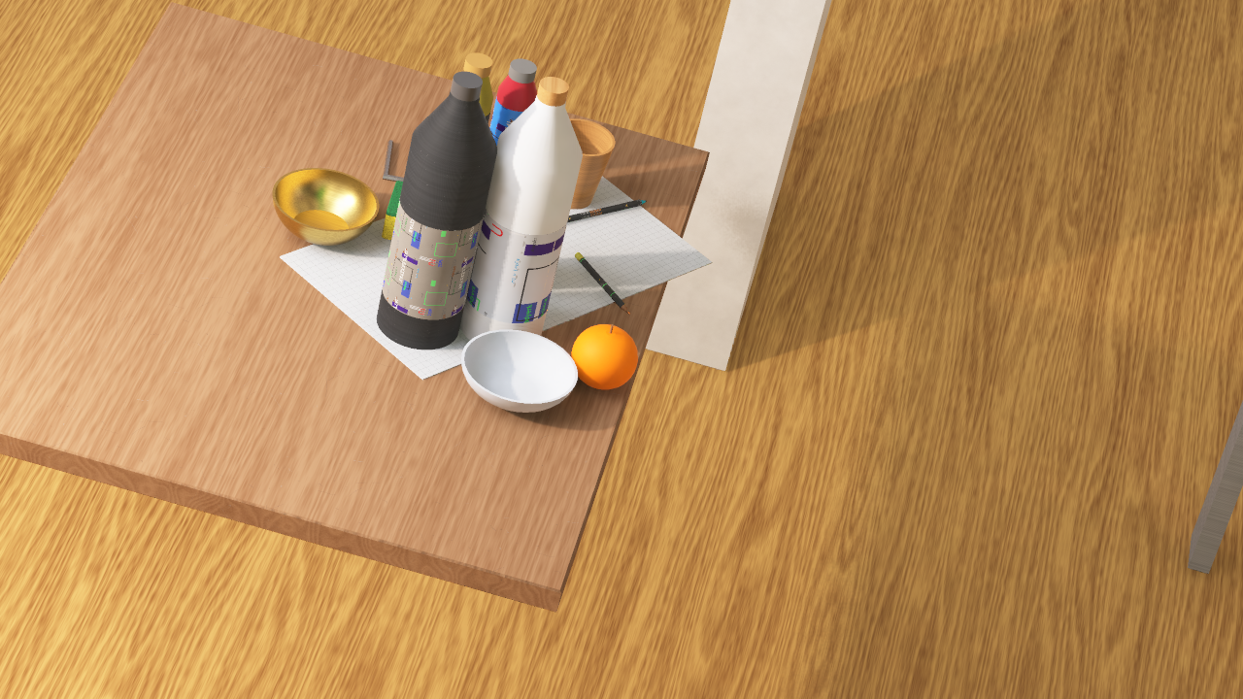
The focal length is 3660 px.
**What's the depth to the pen near (605, 210)? I need it in metres.**
4.1 m

**What's the depth to the bottle near (524, 217)? I need it in metres.**
3.7 m

**What's the depth to the hex key near (387, 164)? I need it in metres.**
4.1 m

**What's the depth to the pencil near (601, 282)? I need it in metres.**
4.0 m

**What's the depth to pixel (515, 108)? I need it in metres.**
4.1 m

**What's the depth to pixel (550, 490)? I need it in metres.**
3.7 m

**Which is closer: pixel (108, 653), pixel (854, 263)?**
Pixel (108, 653)

